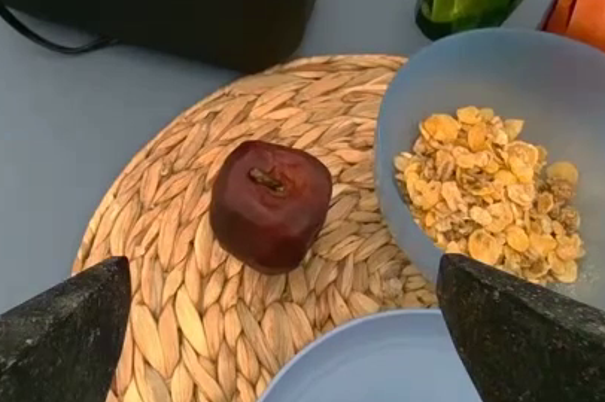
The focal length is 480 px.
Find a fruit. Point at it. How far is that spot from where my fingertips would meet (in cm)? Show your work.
Where the fingertips would meet: at (291, 282), depth ≈ 11.0 cm
Fruit: at (274, 180), depth ≈ 22.2 cm
Forward = object depth − fingertip depth = 22.2 − 11.0 = 11.2 cm
Right of the fingertips ≈ 0.3 cm
Down from the fingertips ≈ -2.7 cm
Distance = √(forward² + right² + down²) = √(11.2² + 0.3² + (-2.7)²) = 11.5 cm
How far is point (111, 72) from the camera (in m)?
0.347
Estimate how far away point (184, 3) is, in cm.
30.6
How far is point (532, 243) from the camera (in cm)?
27.4
